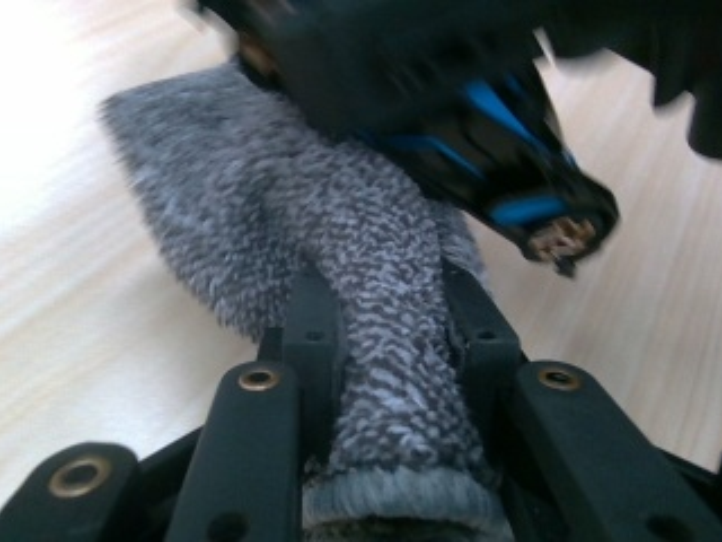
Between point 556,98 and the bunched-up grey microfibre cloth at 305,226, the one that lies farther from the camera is point 556,98.
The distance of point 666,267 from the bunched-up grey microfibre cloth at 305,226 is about 0.213 m.
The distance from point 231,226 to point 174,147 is 0.032 m.
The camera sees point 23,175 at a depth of 0.185 m.
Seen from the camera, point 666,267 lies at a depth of 0.244 m.
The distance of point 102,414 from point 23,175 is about 0.106 m.
